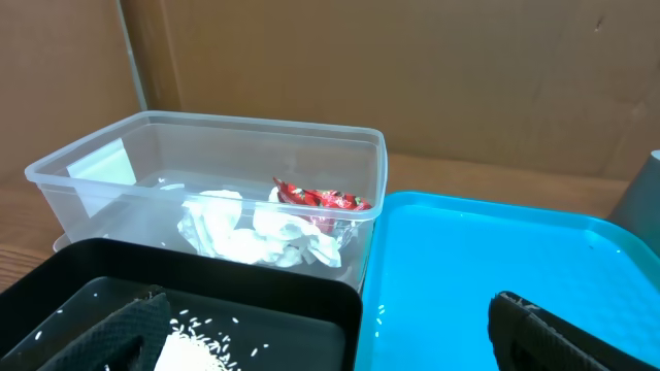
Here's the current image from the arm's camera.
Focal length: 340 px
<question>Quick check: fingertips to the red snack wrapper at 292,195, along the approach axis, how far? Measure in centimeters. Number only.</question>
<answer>24.9</answer>
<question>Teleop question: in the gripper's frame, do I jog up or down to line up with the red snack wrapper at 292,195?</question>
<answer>down</answer>
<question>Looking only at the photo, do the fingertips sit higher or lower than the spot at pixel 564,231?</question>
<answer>lower</answer>
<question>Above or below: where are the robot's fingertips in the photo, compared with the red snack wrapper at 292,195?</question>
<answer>below</answer>
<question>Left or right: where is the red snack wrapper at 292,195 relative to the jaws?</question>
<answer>left</answer>
